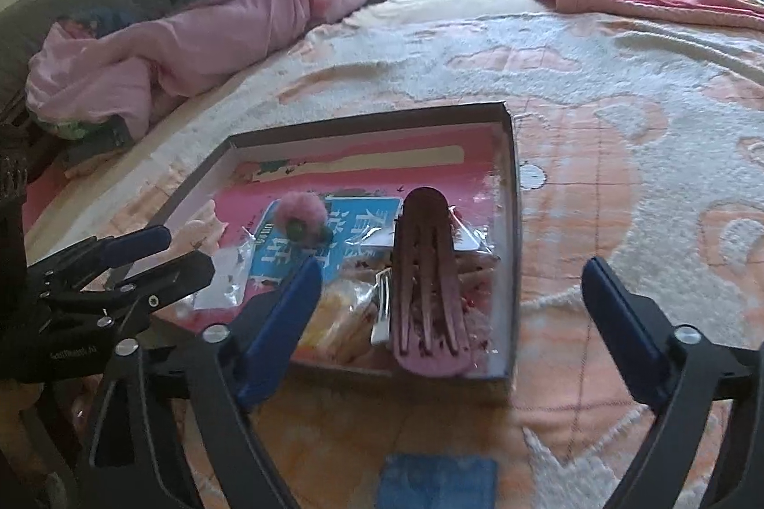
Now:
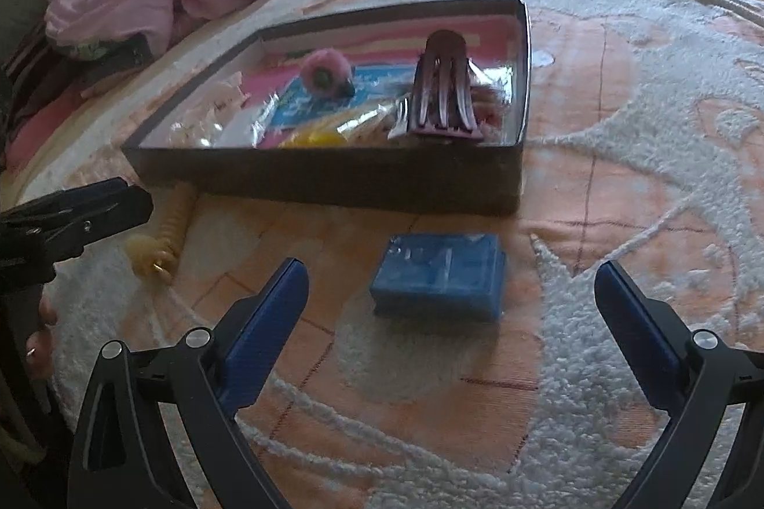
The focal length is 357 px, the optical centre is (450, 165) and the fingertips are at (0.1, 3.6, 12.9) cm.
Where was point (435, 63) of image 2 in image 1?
[416, 239]
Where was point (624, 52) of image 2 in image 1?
[620, 154]
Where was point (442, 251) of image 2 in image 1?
[437, 476]
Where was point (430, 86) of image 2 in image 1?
[411, 275]
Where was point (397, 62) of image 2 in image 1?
[375, 190]
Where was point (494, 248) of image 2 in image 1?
[485, 472]
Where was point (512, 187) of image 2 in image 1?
[504, 393]
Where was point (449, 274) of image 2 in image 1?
[444, 499]
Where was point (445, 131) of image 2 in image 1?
[430, 360]
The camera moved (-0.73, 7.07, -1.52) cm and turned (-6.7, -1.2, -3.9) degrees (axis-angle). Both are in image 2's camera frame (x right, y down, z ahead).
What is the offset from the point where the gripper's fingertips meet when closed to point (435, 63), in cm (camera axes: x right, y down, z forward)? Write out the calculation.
In image 1: (416, 239)
Lens distortion: small
Corrected for the turn = (416, 239) rotated by (6.7, 1.2, 3.9) degrees = (421, 194)
Parallax in y = 194 − 63 = 131 px
Pixels from centre = 194 − 165 = 29 px
Depth = (focal length × move down − pixels from centre × move ahead) ÷ parallax = (357 × 7.07 − 29 × (-1.52)) ÷ 131 = (2523.99 − (-44.08)) ÷ 131 = 2568.07 ÷ 131 = 19.6 cm
Right of the camera ≈ -0.8 cm
Down from the camera ≈ -5.8 cm
From the fingertips = (right, down, depth) − fingertips = (-0.8, -5.8, 19.6) − (0.1, 3.6, 12.9) = (-0.9, -9.4, 6.7) cm
Between the fingers? no
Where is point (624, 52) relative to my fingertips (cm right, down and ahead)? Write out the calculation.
In image 1: (620, 154)
Lens distortion: too large to triangulate
Estimated depth ≈ 28.0 cm
Right of the camera ≈ 15.5 cm
Down from the camera ≈ -10.1 cm
From the fingertips = (right, down, depth) − fingertips = (15.5, -10.1, 28.0) − (0.1, 3.6, 12.9) = (15.4, -13.7, 15.1) cm
Between the fingers? no
